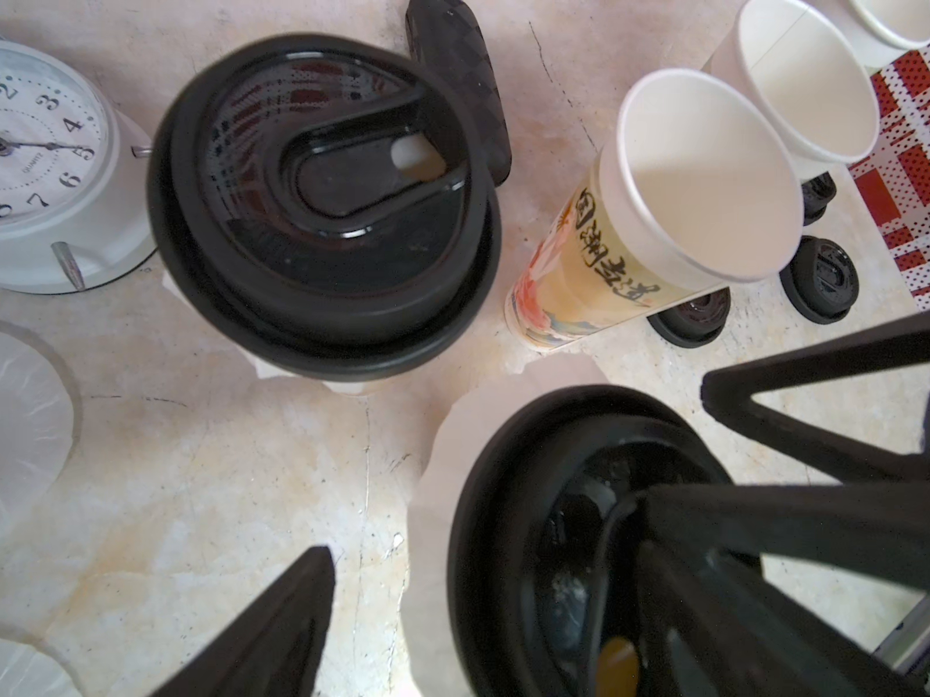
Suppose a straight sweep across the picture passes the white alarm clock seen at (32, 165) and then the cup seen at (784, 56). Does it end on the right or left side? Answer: right
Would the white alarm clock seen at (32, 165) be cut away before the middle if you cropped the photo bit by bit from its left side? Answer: yes
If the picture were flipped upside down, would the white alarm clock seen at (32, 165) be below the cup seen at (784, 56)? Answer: no
